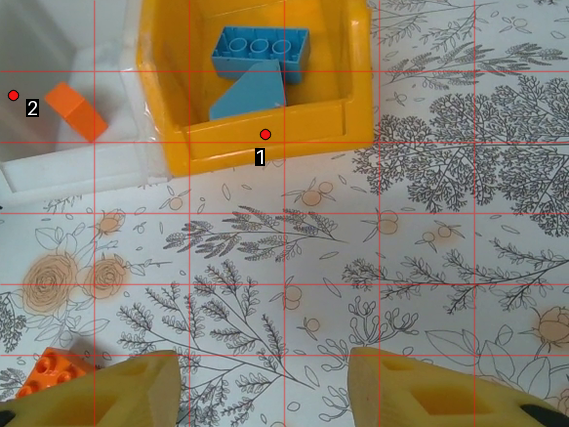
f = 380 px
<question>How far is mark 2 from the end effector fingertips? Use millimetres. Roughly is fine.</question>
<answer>274 millimeters</answer>
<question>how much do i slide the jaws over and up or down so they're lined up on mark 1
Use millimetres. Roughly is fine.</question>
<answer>right 4 millimeters and up 25 millimeters</answer>
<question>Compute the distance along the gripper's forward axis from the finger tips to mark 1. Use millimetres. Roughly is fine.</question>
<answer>145 millimeters</answer>
